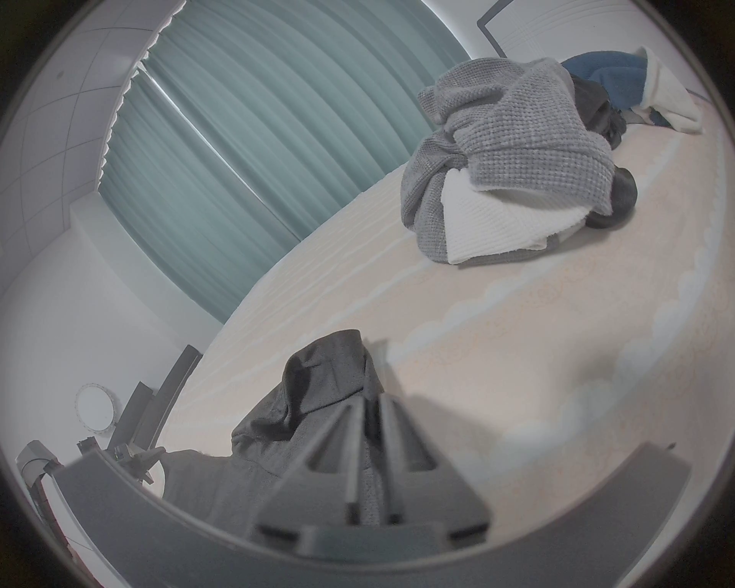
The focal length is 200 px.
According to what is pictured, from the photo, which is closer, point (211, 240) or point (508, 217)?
point (508, 217)

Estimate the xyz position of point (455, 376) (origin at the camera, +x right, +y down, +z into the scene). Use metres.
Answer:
(0.046, 0.042, 0.093)

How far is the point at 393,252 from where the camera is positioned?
24.0 cm

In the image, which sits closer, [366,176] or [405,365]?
[405,365]

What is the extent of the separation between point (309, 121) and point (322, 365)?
4.630 feet

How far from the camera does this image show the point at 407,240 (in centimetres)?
23.6

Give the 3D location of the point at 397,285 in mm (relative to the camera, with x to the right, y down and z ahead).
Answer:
(28, -8, 182)

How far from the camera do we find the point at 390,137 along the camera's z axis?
1008 mm

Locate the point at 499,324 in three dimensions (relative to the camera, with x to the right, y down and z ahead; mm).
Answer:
(72, 17, 95)

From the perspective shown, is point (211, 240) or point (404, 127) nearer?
point (404, 127)

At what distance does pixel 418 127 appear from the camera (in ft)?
3.173

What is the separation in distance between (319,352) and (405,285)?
9.5 centimetres

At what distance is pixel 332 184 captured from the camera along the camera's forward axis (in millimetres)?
1192

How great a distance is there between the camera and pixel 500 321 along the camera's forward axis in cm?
9.6

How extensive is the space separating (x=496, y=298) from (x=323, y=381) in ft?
0.392

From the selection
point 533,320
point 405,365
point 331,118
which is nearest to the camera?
point 533,320

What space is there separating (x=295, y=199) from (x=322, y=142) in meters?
0.429

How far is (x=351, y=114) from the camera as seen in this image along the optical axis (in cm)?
92.7

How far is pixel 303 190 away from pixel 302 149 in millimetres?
272

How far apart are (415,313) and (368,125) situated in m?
1.317

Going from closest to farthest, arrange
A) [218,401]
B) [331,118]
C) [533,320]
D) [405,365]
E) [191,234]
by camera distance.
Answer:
[533,320]
[405,365]
[218,401]
[331,118]
[191,234]

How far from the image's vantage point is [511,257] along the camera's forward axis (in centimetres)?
11.3

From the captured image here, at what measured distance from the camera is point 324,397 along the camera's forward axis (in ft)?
0.378
